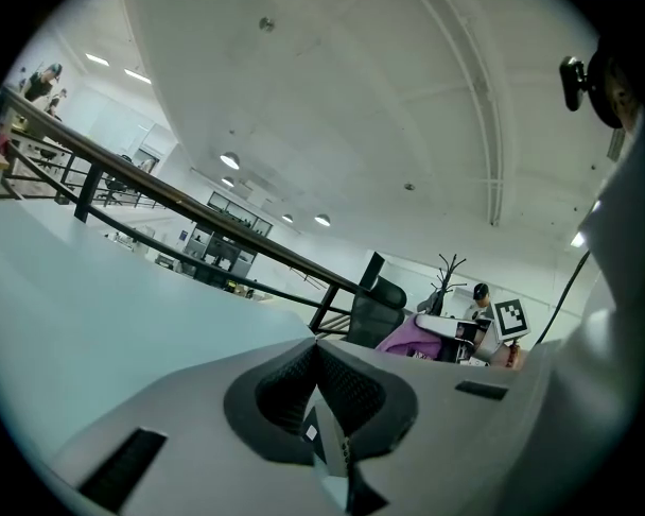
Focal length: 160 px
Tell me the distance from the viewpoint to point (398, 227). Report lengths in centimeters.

roughly 389.5cm

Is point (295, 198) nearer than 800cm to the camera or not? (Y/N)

Y

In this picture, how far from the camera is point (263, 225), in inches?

roughly 244.4in

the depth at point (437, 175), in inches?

roughly 99.2in

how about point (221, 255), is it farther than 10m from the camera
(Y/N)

N

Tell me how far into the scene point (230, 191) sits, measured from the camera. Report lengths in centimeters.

roughly 527.6cm

